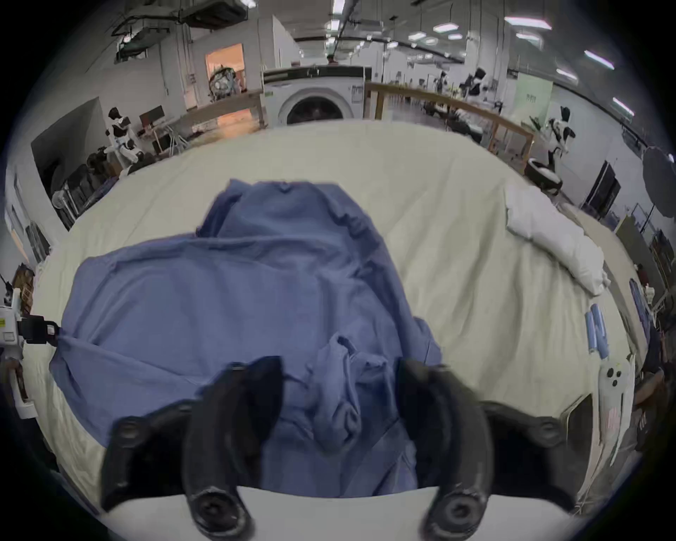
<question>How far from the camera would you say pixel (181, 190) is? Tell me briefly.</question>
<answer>Roughly 331mm.</answer>
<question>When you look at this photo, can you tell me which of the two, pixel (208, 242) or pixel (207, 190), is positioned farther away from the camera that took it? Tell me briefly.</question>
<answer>The farther one is pixel (207, 190).</answer>
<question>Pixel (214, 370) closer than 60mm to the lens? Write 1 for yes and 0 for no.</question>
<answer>0</answer>
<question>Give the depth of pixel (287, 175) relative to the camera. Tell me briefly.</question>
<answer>Estimated at 319mm.</answer>
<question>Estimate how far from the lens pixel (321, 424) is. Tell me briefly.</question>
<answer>The depth is 106mm.</answer>
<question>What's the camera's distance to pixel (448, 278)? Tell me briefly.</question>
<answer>Approximately 190mm.</answer>
